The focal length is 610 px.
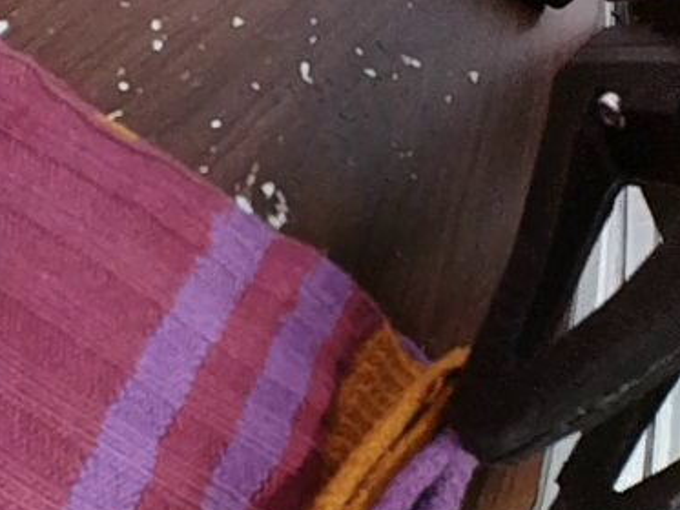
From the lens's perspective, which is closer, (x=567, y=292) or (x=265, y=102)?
(x=567, y=292)

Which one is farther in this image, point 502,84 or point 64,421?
point 502,84

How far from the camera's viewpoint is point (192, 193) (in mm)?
104

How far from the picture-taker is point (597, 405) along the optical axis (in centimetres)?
8.1

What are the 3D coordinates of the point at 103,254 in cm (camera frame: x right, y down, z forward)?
(-3.6, 0.0, 8.8)

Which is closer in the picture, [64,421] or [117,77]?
[64,421]

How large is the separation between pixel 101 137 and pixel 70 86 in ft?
0.064

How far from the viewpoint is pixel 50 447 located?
0.239ft

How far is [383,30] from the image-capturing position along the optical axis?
0.180 meters

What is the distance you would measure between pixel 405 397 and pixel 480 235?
80 millimetres

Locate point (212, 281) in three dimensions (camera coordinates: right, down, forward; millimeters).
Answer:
(-21, 4, 100)

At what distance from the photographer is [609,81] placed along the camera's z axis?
0.331ft

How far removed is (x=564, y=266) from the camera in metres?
0.102

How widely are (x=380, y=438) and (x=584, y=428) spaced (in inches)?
1.25

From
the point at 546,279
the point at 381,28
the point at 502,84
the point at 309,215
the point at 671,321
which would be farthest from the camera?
the point at 502,84

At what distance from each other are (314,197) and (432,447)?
6.3 centimetres

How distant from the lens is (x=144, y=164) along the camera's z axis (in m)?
0.101

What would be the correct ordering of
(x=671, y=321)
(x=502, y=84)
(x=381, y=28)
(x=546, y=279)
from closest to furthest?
(x=671, y=321), (x=546, y=279), (x=381, y=28), (x=502, y=84)

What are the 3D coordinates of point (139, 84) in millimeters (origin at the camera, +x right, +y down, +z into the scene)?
(-40, -35, 117)

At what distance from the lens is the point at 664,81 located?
0.090 metres

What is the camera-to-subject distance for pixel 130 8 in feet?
0.403

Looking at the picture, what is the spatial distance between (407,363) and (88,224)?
61 millimetres

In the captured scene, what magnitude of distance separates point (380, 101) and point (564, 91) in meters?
0.064
